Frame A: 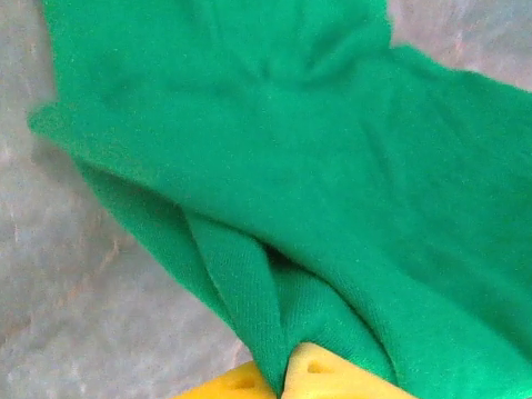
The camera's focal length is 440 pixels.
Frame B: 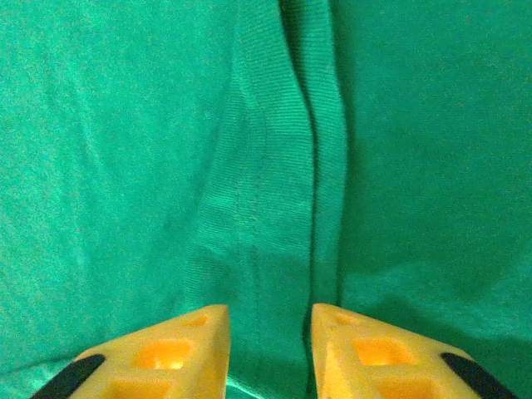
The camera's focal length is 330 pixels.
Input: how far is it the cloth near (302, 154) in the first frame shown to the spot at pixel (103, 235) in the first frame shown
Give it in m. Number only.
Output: 0.12
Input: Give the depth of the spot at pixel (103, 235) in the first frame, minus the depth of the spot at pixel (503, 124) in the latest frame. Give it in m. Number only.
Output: 0.16
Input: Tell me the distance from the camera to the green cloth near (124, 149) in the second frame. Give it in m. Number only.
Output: 0.13
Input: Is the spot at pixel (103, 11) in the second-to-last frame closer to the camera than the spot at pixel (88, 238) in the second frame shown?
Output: Nope.
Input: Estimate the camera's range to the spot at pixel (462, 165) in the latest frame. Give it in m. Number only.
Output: 0.07
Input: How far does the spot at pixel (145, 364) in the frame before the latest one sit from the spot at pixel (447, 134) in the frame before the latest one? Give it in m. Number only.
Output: 0.24
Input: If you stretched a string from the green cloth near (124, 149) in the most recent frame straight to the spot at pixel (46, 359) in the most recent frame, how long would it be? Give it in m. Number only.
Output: 0.17
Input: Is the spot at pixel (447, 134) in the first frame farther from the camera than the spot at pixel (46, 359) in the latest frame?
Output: Yep.
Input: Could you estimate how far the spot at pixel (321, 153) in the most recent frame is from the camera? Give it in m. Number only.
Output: 0.09
